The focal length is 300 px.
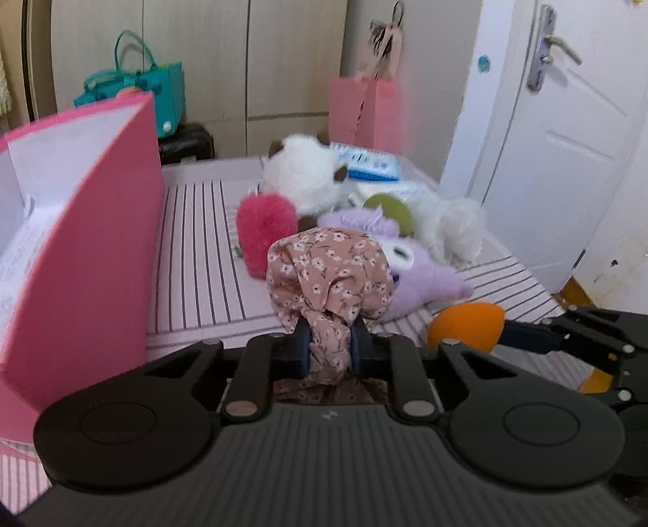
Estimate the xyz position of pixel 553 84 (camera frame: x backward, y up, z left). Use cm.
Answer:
(-47.7, 38.9, -52.9)

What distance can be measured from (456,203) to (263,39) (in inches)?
36.17

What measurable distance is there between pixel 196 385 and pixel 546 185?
91.5 cm

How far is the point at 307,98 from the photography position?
100.4 cm

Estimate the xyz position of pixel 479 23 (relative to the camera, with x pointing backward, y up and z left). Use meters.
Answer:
(-0.386, 0.419, -0.280)

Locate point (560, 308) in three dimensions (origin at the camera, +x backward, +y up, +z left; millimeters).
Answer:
(-221, -55, -221)

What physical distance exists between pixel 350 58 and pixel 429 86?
0.486 meters

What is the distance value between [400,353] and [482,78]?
1.947 ft

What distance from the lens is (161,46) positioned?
674mm

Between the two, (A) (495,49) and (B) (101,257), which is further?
(A) (495,49)

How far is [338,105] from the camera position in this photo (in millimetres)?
839

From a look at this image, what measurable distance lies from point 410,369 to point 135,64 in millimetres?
1056

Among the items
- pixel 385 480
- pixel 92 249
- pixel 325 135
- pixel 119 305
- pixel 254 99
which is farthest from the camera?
pixel 325 135

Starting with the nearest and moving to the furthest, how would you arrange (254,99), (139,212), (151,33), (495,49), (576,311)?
(576,311)
(139,212)
(495,49)
(151,33)
(254,99)

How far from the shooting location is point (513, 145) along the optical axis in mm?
572

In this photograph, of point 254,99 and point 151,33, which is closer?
point 151,33

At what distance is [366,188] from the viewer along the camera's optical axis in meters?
0.296

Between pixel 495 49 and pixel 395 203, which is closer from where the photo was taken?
pixel 395 203

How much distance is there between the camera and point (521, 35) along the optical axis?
1.308 feet

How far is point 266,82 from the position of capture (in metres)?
0.906

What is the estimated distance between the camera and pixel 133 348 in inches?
5.06

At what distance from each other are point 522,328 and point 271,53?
3.389ft

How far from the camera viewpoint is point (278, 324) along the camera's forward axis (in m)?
0.187
